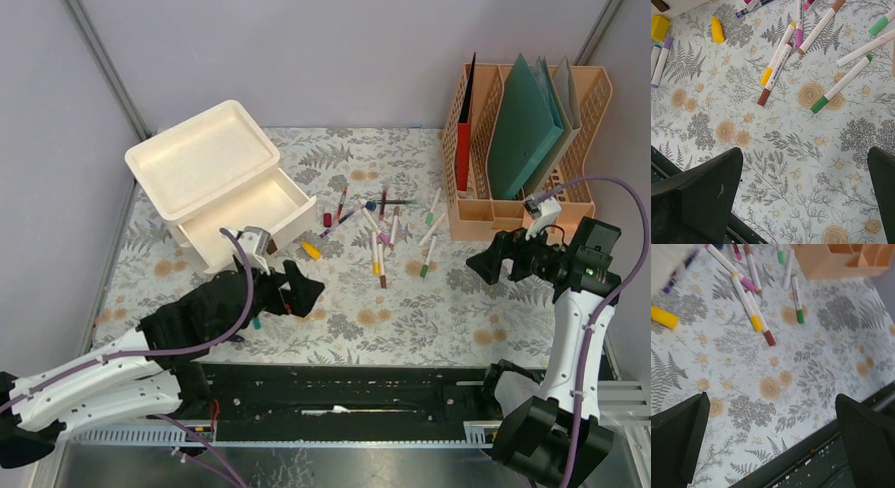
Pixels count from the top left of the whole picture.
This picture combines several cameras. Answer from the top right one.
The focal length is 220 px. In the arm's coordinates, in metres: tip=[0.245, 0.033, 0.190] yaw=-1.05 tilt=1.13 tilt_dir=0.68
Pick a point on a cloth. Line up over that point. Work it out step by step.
Cloth: pixel (801, 168)
Where the gripper would land: (847, 164)
Error right in the image ≈ -0.071 m
Error up in the image ≈ -0.004 m
Image right, in the arm's axes = (cos(yaw), sin(yaw)) = (cos(-1.05), sin(-1.05)) = (0.498, -0.867)
Image up, in the arm's axes = (-sin(yaw), cos(yaw)) = (0.867, 0.498)
Move = error right × image right + error up × image up = -0.071 × (0.498, -0.867) + (-0.004) × (0.867, 0.498) = (-0.039, 0.060) m
Goal = tip + move = (0.245, 0.033) + (-0.039, 0.060) = (0.206, 0.093) m
Length of the move = √((-0.039)² + 0.060²) = 0.072 m
Lined up before the move (within 0.02 m)? 0.072 ≥ 0.02, so no
